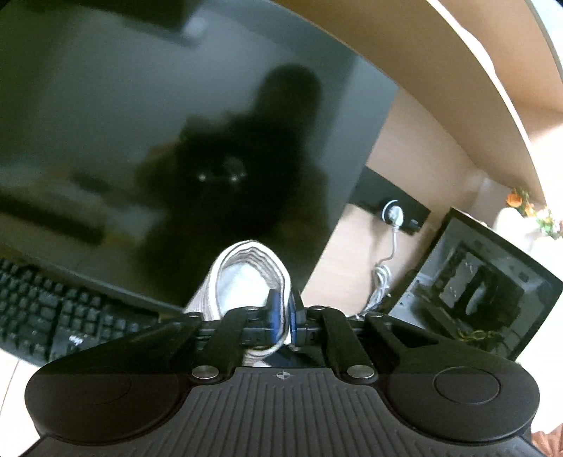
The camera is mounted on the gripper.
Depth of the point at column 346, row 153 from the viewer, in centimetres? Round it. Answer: Somewhere near 33 cm.
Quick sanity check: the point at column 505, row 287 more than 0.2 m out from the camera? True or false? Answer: true
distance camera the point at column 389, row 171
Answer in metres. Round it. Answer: It's about 0.56 m away.
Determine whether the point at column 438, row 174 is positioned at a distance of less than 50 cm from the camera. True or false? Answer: false
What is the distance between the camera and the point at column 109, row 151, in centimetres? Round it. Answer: It's 23 cm away.
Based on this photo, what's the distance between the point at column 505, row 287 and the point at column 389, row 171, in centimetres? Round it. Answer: ~37 cm
